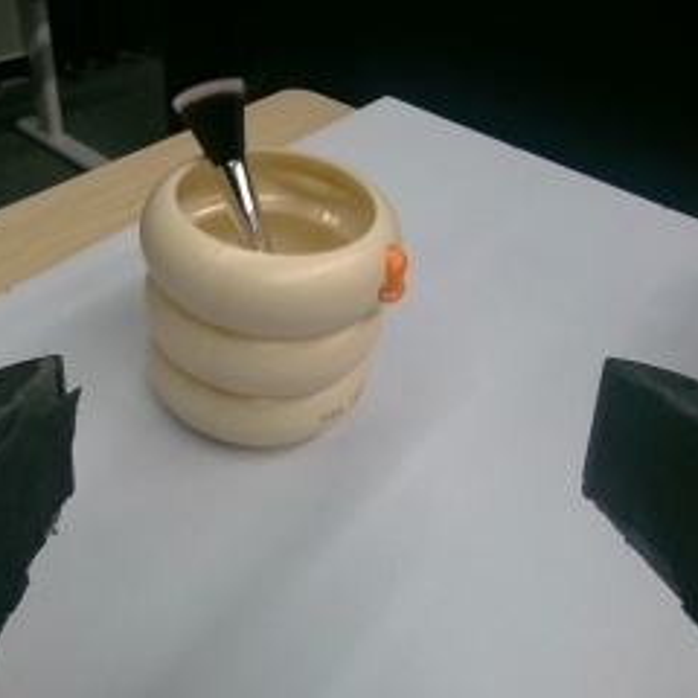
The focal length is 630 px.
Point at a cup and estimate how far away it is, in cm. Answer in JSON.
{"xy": [269, 312], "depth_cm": 22.1}
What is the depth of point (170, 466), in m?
0.270
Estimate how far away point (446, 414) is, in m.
0.308
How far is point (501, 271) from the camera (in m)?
0.399
